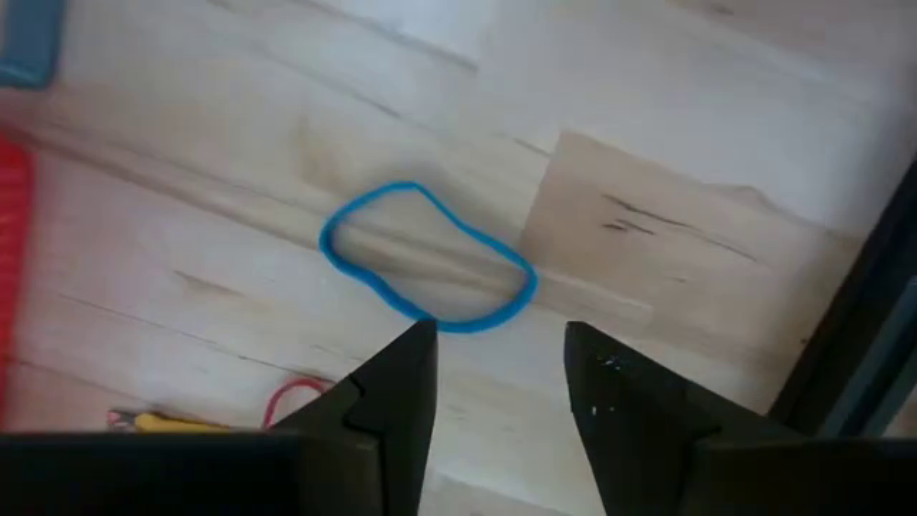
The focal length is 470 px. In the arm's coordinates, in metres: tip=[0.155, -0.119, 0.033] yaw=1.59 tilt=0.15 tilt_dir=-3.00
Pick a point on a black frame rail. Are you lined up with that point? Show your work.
Black frame rail: pixel (860, 330)
Where the gripper would land: (493, 285)
Gap right in the image ≈ 0.115 m
Gap up in the image ≈ -0.010 m
Image right, in the arm's axes = (cos(yaw), sin(yaw)) = (cos(1.59), sin(1.59)) = (-0.019, 1.000)
Image up, in the arm's axes = (-sin(yaw), cos(yaw)) = (-1.000, -0.019)
Move = gap right * image right + gap up * image up = 0.115 * (-0.019, 1.000) + (-0.010) * (-1.000, -0.019) = (0.008, 0.115) m
Target = tip + move = (0.155, -0.119) + (0.008, 0.115) = (0.163, -0.004) m
Distance to move = sqrt(0.008^2 + 0.115^2) = 0.115 m
Lined up (within 0.02 m)? 0.115 >= 0.02, so no
